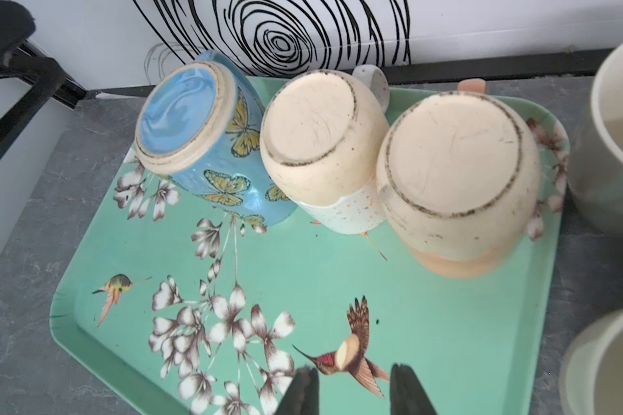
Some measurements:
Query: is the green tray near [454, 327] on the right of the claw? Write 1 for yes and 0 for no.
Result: 1
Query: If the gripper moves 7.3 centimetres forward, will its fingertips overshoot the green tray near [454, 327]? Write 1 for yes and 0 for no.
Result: 0
